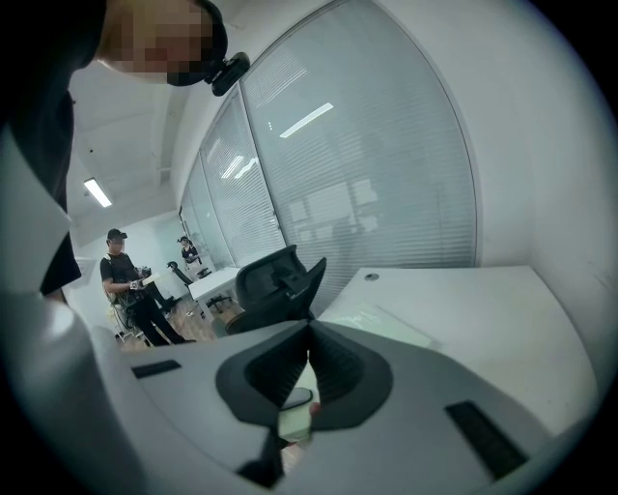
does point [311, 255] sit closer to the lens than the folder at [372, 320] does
no
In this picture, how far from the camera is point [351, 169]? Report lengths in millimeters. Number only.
605
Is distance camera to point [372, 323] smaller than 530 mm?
yes
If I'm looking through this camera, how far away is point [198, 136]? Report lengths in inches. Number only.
51.4
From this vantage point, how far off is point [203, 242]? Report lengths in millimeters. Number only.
2303
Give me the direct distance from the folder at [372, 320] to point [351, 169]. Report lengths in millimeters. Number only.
609
